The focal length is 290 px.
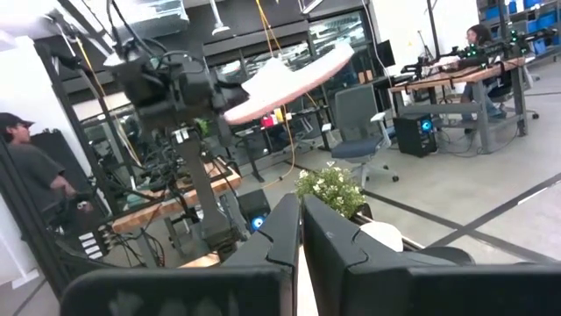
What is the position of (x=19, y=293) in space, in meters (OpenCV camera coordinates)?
(-2.934, 1.567, 3.211)

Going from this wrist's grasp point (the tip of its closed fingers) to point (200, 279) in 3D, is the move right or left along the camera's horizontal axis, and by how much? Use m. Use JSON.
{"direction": "left", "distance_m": 0.020}

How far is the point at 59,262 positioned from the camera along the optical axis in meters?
0.626

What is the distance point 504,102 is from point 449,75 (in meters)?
0.748

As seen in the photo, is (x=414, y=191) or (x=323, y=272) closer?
(x=323, y=272)

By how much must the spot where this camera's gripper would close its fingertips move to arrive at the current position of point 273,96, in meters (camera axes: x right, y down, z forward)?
(-0.019, -0.113, 0.354)

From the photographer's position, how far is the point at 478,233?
1.888 m

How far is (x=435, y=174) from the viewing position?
2.903 meters

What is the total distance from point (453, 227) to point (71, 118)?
2571 mm

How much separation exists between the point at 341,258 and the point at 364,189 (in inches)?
124.65

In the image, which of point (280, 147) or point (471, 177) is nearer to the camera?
point (471, 177)

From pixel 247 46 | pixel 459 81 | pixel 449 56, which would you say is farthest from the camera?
pixel 247 46

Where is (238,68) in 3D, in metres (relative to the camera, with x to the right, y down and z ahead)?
(-0.683, -1.469, 4.868)

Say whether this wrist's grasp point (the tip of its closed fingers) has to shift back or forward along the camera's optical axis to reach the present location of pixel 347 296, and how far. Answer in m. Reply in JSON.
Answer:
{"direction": "back", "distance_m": 0.051}

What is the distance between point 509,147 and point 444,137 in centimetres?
65.7

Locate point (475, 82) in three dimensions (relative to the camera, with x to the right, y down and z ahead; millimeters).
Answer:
(2038, -748, 2931)

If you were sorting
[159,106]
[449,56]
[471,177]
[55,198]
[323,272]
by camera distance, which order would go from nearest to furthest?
[323,272], [159,106], [55,198], [471,177], [449,56]

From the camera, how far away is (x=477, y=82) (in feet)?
9.570

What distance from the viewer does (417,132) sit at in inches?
133.24

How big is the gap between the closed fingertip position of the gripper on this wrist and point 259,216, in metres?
2.128

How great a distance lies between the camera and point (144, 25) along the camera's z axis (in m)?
3.875

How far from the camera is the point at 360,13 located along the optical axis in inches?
199.09

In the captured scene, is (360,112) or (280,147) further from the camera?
(280,147)

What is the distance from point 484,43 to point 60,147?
4.072m

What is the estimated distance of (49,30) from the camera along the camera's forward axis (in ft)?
13.013

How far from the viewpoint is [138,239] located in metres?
1.629

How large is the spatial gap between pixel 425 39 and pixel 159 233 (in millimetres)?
4330
